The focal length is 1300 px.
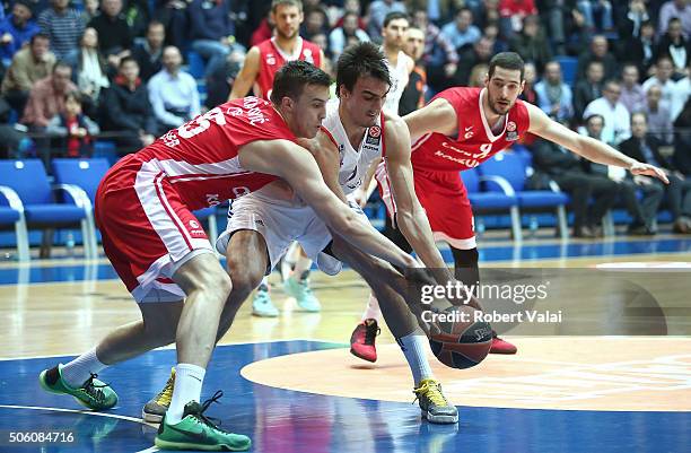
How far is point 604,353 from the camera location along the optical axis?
796 cm

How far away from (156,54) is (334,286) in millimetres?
5956

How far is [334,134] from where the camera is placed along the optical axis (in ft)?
20.7

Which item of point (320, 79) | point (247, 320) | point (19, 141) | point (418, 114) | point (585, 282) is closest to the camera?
point (320, 79)

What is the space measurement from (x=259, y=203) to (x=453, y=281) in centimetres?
106

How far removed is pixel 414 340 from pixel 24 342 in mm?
3376

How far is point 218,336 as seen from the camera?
19.4ft

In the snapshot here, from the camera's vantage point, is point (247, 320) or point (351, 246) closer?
point (351, 246)

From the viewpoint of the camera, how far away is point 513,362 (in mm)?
7602

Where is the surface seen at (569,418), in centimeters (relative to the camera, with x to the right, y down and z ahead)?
(100, 85, 577)

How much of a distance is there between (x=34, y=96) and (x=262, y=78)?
18.1 ft

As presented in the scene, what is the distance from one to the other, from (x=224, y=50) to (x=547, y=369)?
11.2 meters

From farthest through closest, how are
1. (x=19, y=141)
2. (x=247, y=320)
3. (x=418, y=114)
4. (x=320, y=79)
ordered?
(x=19, y=141) → (x=247, y=320) → (x=418, y=114) → (x=320, y=79)

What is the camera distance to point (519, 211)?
16984mm

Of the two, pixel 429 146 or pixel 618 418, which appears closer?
pixel 618 418

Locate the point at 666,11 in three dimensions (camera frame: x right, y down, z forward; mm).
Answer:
(5499, -3672, 22172)

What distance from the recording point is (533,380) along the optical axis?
22.7ft

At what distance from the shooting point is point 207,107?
16.2 m

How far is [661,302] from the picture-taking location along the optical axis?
34.3 ft

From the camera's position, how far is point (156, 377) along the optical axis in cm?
704

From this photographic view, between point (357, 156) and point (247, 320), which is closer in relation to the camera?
point (357, 156)

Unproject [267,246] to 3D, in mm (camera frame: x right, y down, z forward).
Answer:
(-378, 98, 6246)

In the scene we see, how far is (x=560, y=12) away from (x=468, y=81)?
4150 millimetres
